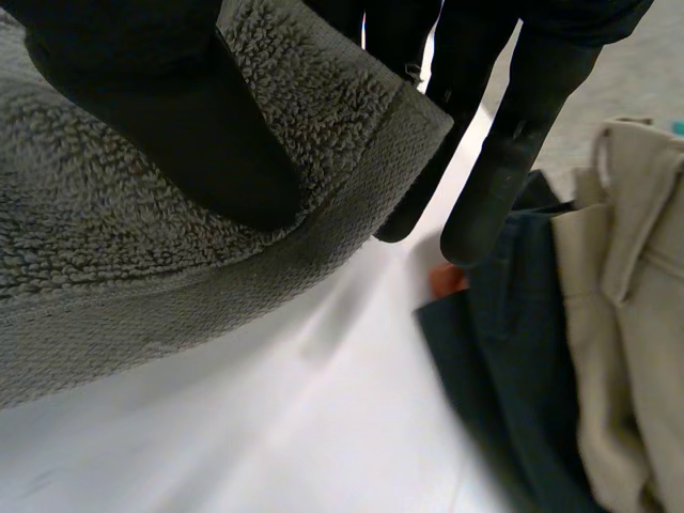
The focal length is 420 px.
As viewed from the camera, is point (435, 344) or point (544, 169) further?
point (544, 169)

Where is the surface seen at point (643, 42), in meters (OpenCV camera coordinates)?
(0.342, -0.236, 0.467)

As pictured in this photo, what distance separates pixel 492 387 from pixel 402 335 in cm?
5.3

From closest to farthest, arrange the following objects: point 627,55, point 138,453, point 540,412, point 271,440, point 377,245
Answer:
point 138,453 < point 271,440 < point 540,412 < point 377,245 < point 627,55

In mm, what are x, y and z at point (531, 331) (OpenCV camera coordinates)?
(91, 37, 197)

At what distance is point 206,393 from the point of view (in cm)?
14.6

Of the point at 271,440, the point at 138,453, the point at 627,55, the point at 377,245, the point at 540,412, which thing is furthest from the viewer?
the point at 627,55

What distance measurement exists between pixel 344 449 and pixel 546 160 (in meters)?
0.525

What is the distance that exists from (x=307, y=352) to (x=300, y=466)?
1.77 inches

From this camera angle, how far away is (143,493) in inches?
4.76

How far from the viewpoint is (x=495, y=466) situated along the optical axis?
0.225 m

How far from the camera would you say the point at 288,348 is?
0.177 meters

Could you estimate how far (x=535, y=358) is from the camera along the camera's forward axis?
7.75 inches

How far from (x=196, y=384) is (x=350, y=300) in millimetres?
91

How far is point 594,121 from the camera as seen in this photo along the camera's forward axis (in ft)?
1.712

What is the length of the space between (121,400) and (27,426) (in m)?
0.024

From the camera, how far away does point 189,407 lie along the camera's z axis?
0.140 meters

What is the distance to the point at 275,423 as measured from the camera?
0.517 ft

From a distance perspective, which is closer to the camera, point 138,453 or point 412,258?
point 138,453

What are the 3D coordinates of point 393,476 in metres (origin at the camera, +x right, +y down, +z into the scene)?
(0.024, 0.098, 0.184)

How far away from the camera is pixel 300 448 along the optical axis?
16.0cm

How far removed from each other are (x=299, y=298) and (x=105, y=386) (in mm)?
87
